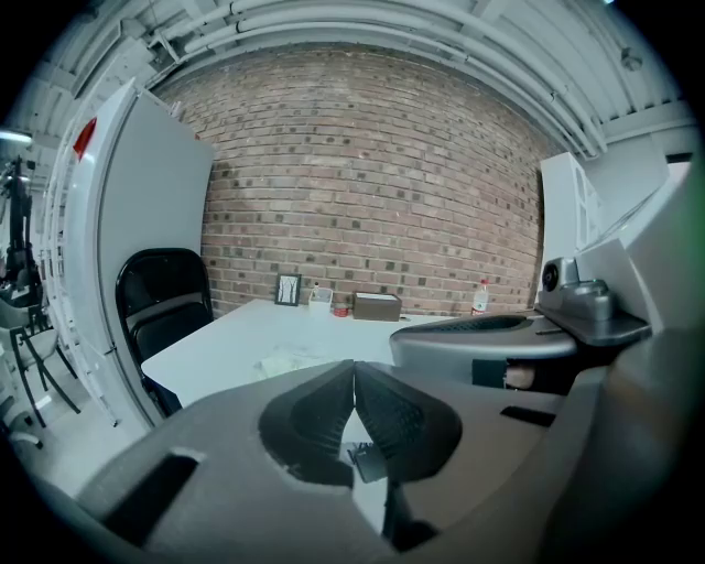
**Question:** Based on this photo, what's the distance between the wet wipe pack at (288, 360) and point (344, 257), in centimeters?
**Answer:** approximately 55.3 cm

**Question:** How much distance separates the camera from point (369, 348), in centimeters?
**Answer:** approximately 47.0 cm

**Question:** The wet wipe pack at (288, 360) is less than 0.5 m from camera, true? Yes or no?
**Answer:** yes

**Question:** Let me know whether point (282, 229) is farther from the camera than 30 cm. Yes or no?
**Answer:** yes

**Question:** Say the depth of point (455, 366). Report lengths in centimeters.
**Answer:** approximately 6.8 cm

